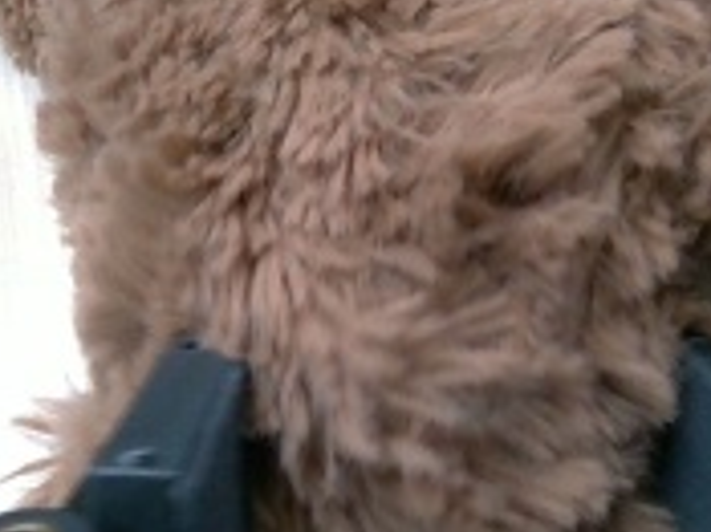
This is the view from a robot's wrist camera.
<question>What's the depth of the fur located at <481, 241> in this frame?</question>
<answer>Roughly 88 millimeters.</answer>
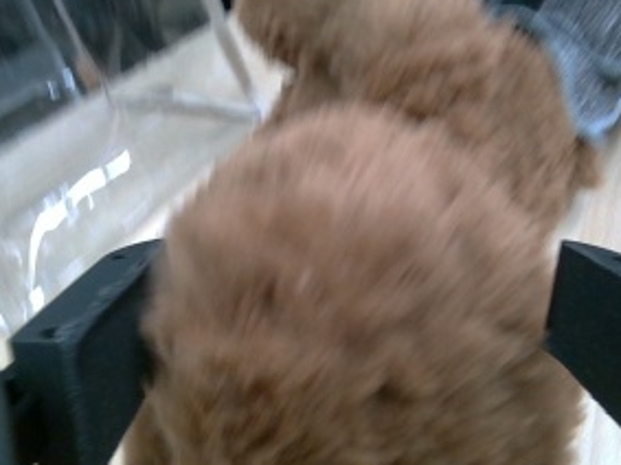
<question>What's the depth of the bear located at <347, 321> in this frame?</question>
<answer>Roughly 78 millimeters.</answer>
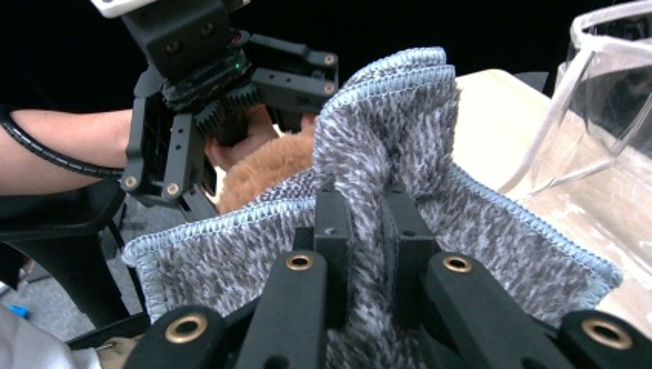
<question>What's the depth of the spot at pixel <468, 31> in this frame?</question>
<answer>Roughly 1102 millimeters.</answer>
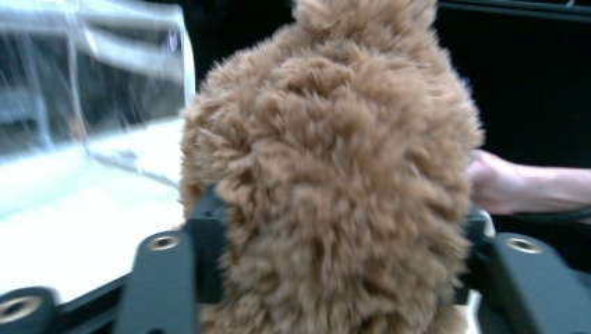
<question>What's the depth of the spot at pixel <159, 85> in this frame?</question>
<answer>Roughly 325 millimeters.</answer>
